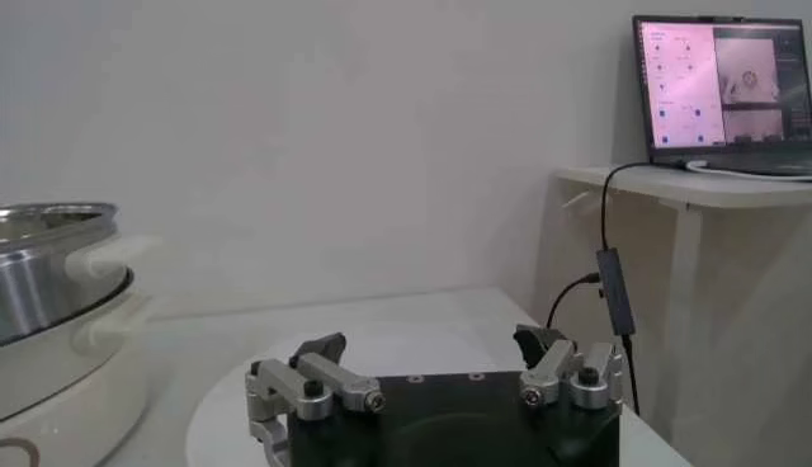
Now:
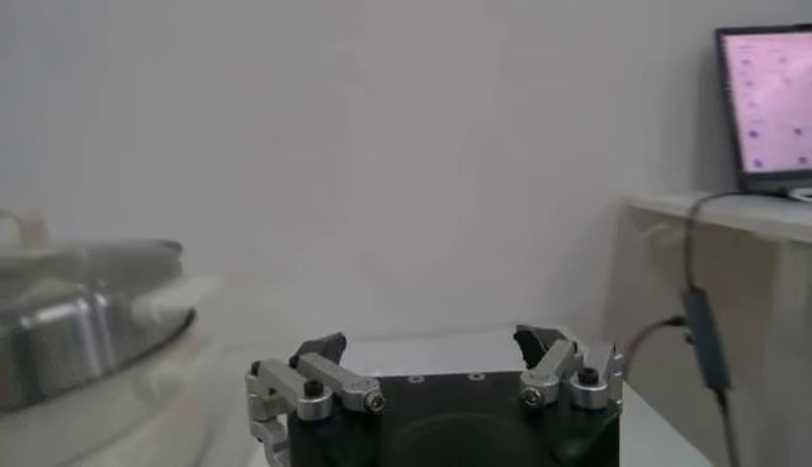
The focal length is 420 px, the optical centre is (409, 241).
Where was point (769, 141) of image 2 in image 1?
[674, 120]
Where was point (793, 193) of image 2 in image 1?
[689, 165]
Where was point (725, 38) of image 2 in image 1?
[641, 25]
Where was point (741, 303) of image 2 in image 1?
[647, 264]
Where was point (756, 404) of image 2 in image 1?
[656, 350]
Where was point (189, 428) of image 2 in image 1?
[129, 386]
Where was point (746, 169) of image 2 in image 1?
[655, 144]
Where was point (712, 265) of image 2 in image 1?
[625, 230]
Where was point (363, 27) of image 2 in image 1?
out of view
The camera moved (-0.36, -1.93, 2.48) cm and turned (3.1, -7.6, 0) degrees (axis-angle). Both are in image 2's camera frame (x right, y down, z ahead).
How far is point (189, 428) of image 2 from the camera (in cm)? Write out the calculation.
Match in image 1: (129, 386)
Lens distortion: small
With the camera's turn undone = (129, 386) rotated by (-3.1, 7.6, 0) degrees = (199, 400)
Parallax in y = 400 - 428 = -28 px
Pixels from centre = 400 - 241 = 159 px
Depth = (focal length * move down - pixels from centre * move ahead) / parallax = (420 * (-1.93) - 159 * 2.48) / (-28) = (-810.6 - 394.32) / (-28) = -1204.92 / (-28) = 43.0 cm
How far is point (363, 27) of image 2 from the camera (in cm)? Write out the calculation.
Match in image 1: out of view, so can't triangulate
Depth by eye ~ 64.9 cm
